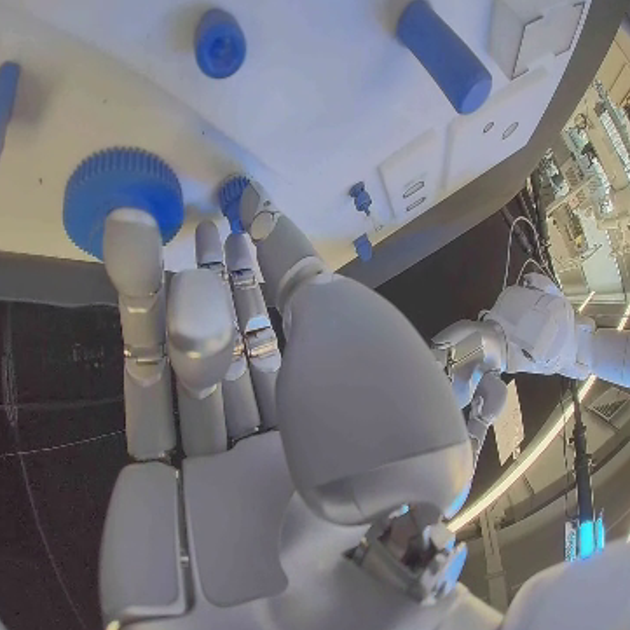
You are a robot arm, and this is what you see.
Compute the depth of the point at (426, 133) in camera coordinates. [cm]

14.3cm

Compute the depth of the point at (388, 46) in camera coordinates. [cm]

7.2cm

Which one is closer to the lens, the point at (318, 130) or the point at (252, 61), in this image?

the point at (252, 61)

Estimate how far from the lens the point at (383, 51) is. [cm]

7.4cm

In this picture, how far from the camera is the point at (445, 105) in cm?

11.9cm

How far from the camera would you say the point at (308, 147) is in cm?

12.2cm

